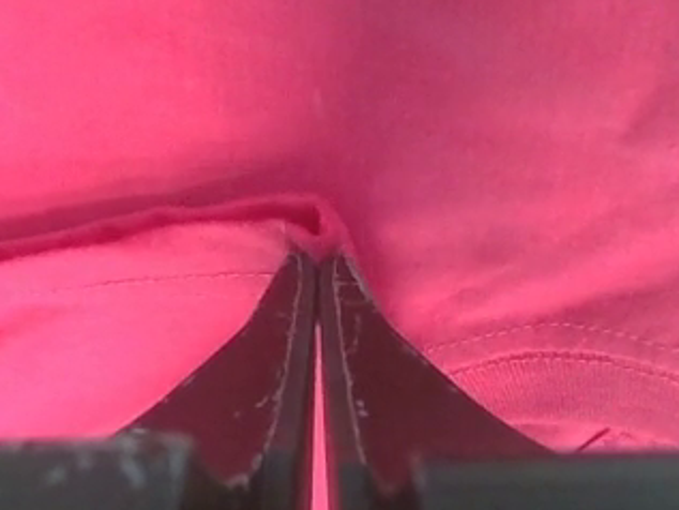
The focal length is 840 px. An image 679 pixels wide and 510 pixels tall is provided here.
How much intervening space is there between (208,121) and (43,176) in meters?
0.036

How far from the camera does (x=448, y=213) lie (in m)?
0.148

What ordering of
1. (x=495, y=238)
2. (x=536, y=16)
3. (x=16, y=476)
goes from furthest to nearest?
(x=495, y=238) → (x=536, y=16) → (x=16, y=476)

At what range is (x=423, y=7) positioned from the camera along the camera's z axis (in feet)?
0.412

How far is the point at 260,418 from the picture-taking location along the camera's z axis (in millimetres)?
85

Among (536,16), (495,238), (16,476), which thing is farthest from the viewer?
(495,238)

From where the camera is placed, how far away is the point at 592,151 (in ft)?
0.449

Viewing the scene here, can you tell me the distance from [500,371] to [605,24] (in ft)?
0.239

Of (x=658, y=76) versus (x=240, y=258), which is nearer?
(x=658, y=76)

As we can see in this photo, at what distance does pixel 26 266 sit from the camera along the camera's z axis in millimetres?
164

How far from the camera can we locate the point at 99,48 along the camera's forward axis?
0.445 ft

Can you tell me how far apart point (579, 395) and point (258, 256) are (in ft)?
0.228

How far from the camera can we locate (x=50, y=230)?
0.162 meters

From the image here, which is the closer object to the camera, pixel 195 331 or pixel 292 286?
pixel 292 286

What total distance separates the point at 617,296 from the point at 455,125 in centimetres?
4.8

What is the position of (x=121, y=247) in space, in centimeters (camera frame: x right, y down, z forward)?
(-4.1, -0.2, 15.7)

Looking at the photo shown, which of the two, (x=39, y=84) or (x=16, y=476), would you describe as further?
(x=39, y=84)

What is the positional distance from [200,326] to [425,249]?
4.8 centimetres

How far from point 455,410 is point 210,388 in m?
0.026

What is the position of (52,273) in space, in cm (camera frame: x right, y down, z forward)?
(-5.7, 0.3, 16.5)

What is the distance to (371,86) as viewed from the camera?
13.4cm

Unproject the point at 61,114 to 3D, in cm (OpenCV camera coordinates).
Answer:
(-4.9, -2.5, 14.5)

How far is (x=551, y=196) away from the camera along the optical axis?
0.143 metres
